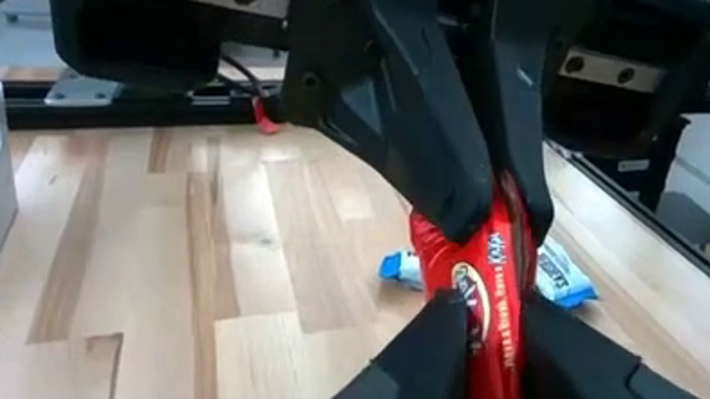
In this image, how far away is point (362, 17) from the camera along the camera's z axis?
0.456 ft

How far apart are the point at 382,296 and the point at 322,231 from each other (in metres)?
0.08

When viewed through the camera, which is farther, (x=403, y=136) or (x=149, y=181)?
(x=149, y=181)

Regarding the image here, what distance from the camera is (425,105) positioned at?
0.393 ft

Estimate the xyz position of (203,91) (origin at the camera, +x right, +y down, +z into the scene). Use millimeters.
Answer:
(-140, -102, 577)

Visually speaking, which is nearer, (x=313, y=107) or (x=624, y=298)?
(x=313, y=107)

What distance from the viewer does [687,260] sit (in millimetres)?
385

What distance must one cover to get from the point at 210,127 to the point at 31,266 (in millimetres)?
229

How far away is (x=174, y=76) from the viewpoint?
0.17 m

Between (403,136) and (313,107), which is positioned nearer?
(403,136)

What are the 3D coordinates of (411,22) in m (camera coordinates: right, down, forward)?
(0.013, -0.040, 0.132)

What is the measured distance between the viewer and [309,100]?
161 millimetres

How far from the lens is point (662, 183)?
69.3 centimetres

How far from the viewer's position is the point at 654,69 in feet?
0.59

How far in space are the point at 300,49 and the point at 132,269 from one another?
24.8cm

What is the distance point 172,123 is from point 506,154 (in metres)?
0.48

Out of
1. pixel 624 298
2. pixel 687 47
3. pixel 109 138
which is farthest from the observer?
pixel 109 138

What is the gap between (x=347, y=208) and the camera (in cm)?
43.3

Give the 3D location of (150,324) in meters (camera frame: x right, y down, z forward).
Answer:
(-0.104, 0.065, 0.318)

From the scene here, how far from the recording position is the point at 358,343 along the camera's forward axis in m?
0.31

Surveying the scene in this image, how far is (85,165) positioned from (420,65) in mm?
413

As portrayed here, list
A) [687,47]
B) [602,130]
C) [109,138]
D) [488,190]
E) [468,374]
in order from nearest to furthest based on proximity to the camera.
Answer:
1. [468,374]
2. [488,190]
3. [687,47]
4. [602,130]
5. [109,138]

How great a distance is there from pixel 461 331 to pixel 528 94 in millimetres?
68
